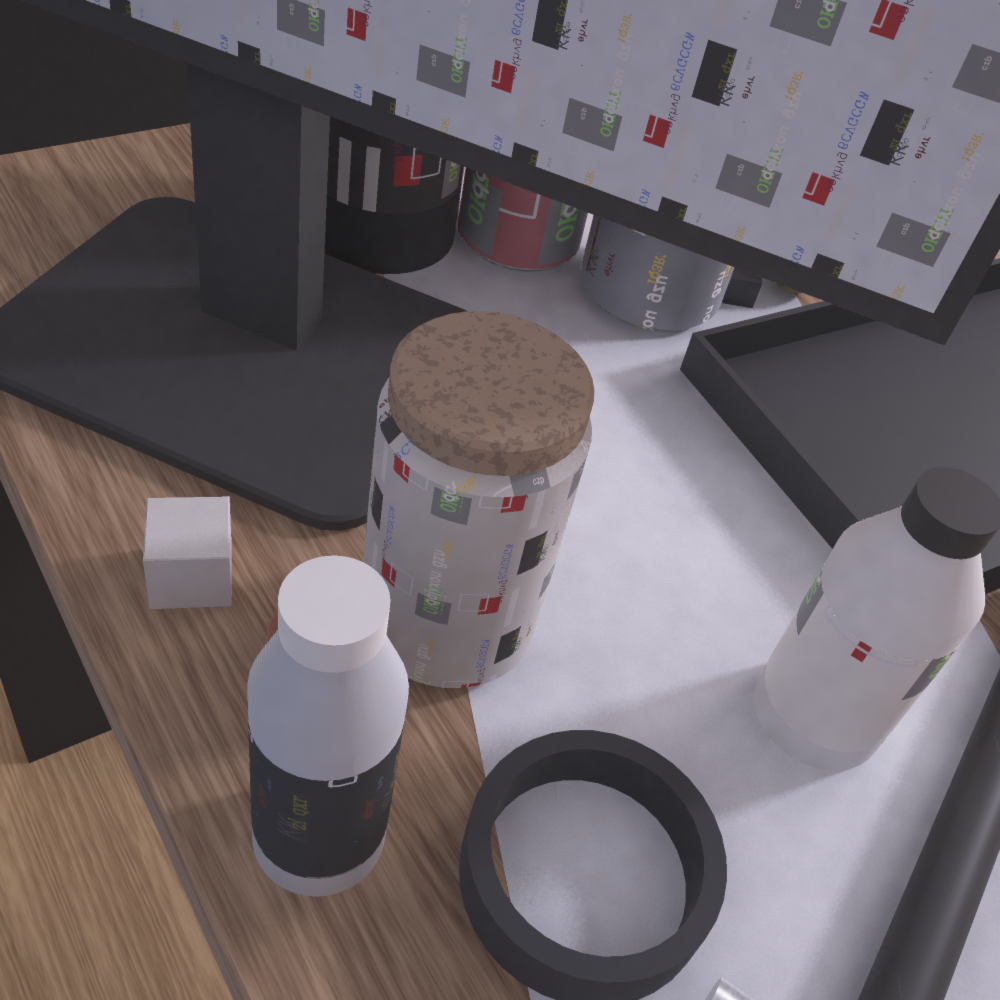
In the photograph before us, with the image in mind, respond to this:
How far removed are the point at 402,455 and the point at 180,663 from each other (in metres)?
0.145

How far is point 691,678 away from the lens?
1.565 ft

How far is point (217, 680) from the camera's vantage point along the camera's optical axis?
44.3 cm

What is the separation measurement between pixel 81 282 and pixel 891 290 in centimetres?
39.3

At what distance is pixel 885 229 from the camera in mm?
388

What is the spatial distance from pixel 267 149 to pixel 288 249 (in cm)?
4.9

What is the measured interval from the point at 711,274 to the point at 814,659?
255 millimetres

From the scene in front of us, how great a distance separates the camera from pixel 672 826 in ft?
1.387

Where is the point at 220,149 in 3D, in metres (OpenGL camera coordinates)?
(-0.123, 0.155, -0.497)

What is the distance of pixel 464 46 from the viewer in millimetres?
406

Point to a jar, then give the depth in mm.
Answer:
[474,489], 364 mm

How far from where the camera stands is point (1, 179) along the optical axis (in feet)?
2.085

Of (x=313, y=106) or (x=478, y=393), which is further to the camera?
(x=313, y=106)

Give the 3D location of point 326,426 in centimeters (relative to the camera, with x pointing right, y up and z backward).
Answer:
(-8.2, 3.5, -53.0)

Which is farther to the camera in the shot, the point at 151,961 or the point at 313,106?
the point at 151,961

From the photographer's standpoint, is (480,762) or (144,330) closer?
(480,762)

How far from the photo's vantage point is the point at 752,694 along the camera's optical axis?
0.476 metres

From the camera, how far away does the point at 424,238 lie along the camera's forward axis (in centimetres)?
62.1

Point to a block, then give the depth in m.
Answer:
[742,289], 0.650 m
